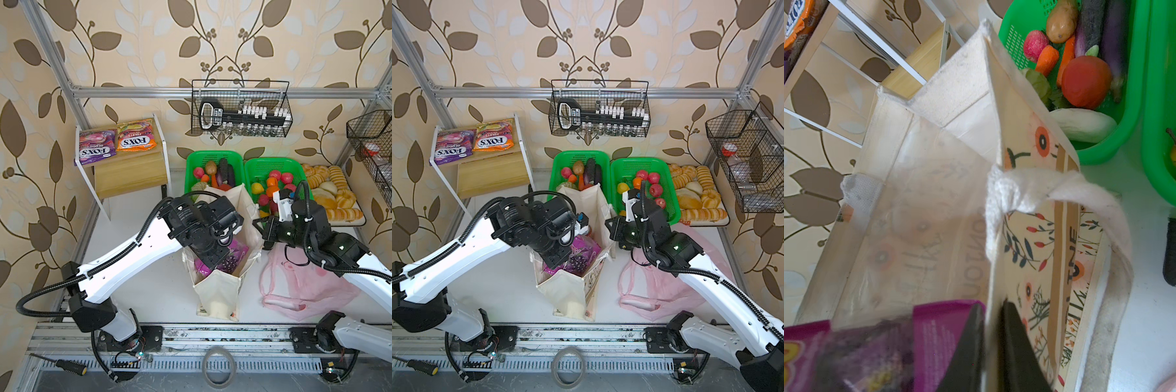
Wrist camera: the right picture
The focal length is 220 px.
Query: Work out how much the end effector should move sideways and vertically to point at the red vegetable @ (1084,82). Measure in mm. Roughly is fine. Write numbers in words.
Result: right one hundred forty-two millimetres, up seventy-six millimetres
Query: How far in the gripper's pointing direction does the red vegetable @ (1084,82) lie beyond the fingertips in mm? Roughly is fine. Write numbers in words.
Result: three hundred one millimetres
